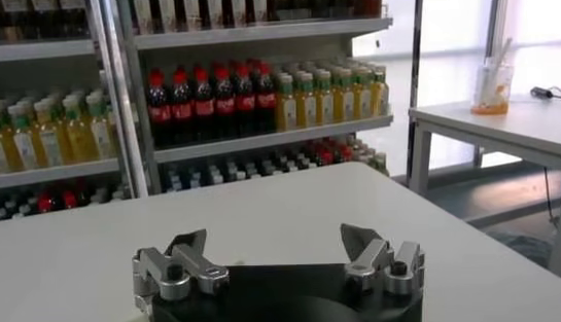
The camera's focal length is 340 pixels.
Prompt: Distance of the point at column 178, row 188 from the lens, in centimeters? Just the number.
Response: 120.6

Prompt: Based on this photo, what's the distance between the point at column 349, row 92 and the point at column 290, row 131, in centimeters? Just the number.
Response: 26.6

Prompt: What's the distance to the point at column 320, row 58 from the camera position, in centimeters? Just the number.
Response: 158.0

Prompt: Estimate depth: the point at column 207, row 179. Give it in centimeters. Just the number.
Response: 127.5

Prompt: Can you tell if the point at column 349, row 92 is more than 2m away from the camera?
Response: no

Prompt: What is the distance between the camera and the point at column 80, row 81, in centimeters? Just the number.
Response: 127.5

